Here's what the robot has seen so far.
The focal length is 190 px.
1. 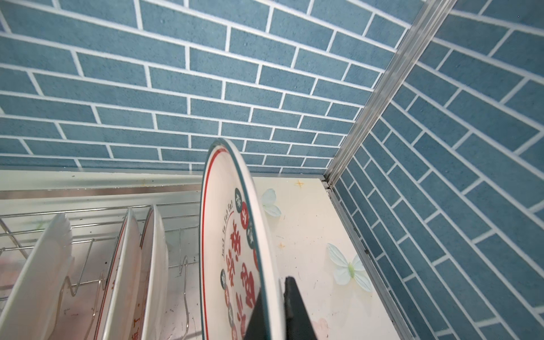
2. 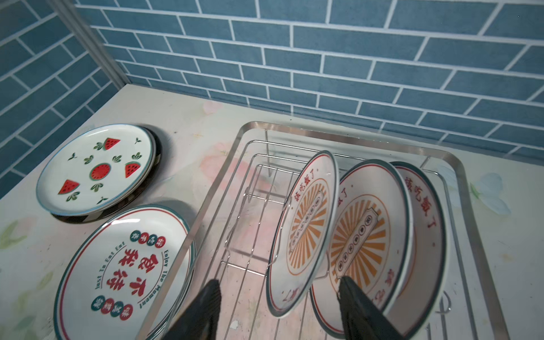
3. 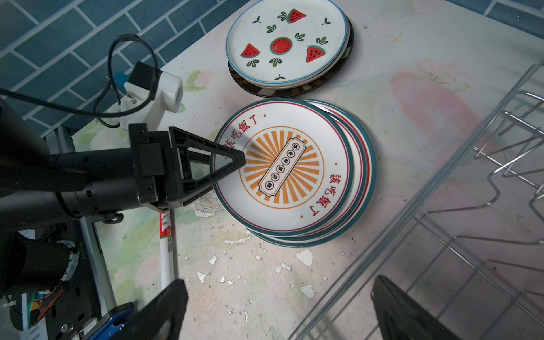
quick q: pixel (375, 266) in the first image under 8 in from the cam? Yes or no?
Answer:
No.
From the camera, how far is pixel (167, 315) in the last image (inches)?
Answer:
Depth: 3.0 in.
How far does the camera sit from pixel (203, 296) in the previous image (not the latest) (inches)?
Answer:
The depth is 3.1 in.
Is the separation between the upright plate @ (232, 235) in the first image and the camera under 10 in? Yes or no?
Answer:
Yes.
